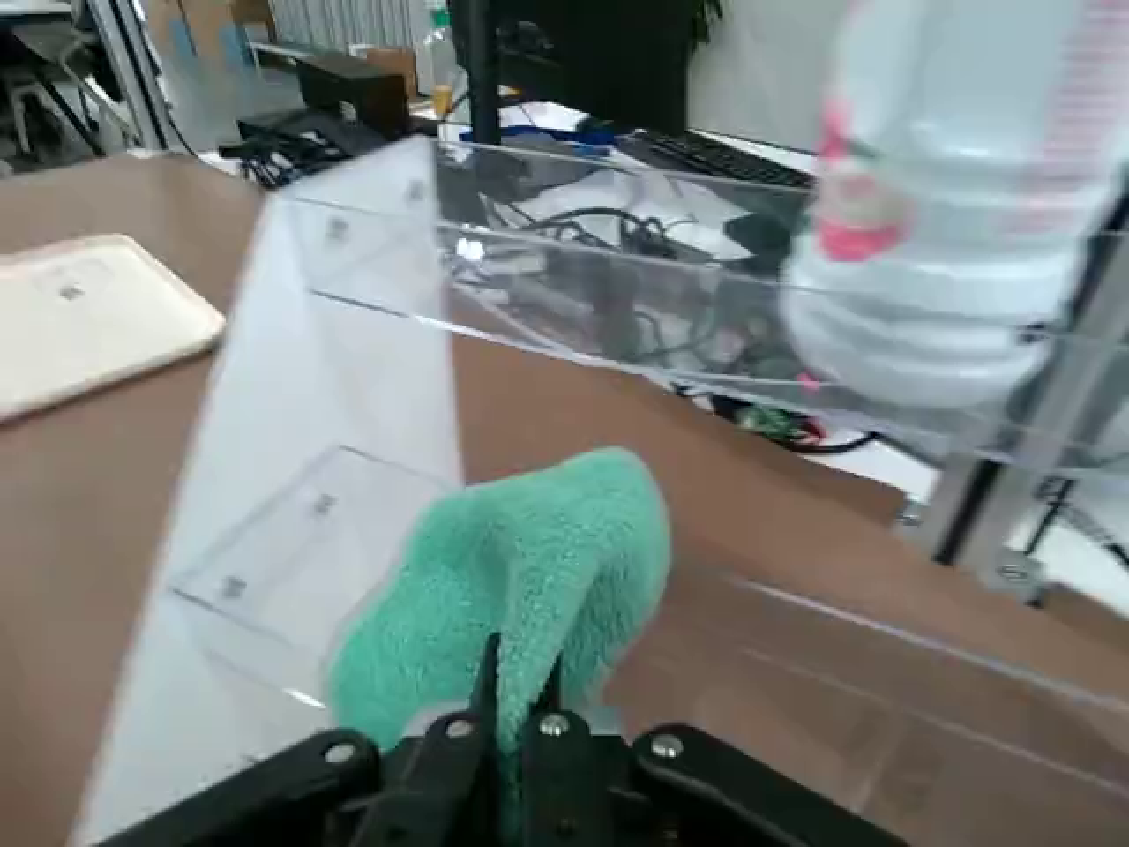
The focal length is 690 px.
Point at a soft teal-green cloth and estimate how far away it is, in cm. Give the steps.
Pixel: (551, 560)
Edge pixels: (410, 538), (607, 669)
Span in pixels = sqrt((607 - 410)^2 + (669 - 538)^2) = 237 px
Physical span ≈ 5.4 cm
Distance from the camera = focal length * physical span / span in pixels = 690 * 5.4 / 237 = 15.7 cm
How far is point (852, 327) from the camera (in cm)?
16.2
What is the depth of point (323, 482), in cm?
24.9
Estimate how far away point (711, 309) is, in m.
0.17
